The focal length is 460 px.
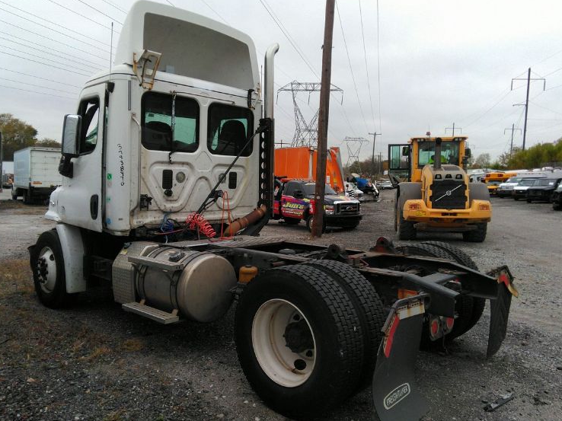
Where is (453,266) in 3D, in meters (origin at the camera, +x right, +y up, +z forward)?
(1.44, -0.47, 3.87)

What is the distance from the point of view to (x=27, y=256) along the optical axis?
31.1 feet

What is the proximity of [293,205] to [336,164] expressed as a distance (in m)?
7.10

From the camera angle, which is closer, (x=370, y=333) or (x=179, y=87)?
(x=370, y=333)

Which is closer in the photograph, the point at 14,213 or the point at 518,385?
the point at 518,385

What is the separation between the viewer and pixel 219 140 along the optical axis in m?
5.71

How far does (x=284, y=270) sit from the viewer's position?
3.33 meters

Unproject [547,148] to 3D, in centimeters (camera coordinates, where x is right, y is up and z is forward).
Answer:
(3706, 868, 6414)

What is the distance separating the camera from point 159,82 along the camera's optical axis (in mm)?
5056

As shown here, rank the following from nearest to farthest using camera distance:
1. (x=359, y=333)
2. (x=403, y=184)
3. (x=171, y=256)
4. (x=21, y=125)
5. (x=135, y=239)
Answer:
(x=359, y=333) < (x=171, y=256) < (x=135, y=239) < (x=403, y=184) < (x=21, y=125)

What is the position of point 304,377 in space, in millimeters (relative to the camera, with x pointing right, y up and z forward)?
(163, -1169, 3237)

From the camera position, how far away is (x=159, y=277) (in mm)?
4344

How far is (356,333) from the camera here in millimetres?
2931

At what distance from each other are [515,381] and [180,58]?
512 centimetres

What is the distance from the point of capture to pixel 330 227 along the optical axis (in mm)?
15763

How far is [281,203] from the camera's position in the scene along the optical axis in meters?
17.0

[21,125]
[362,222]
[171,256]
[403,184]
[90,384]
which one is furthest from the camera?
[21,125]

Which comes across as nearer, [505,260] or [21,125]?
[505,260]

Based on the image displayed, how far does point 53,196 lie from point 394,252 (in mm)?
4436

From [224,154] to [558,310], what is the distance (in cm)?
472

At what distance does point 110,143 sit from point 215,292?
6.64ft

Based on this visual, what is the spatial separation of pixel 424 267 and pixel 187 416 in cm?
230

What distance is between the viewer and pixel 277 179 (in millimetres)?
18868
